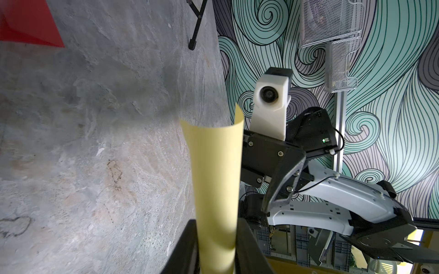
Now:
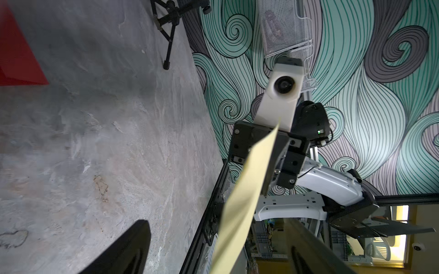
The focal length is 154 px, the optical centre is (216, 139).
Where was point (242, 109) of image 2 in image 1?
hidden
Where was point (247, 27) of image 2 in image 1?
[283, 11]
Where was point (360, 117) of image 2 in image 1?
[400, 127]
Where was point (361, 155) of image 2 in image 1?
[392, 169]
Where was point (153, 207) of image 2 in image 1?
[166, 199]
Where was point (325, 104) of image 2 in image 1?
[360, 108]
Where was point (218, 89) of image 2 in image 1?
[241, 78]
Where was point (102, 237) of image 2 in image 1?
[112, 228]
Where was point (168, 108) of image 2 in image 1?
[190, 93]
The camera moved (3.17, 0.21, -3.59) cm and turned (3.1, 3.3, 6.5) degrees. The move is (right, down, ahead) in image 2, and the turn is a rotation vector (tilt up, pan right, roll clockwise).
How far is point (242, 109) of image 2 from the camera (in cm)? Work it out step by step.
Same point in image 1: hidden, so can't triangulate
Estimated depth ≈ 73.2 cm
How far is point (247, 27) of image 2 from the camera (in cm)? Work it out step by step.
Same point in image 1: (283, 11)
Lens distortion: small, but non-square pixels can throw off triangulation
Estimated depth ≈ 61.9 cm
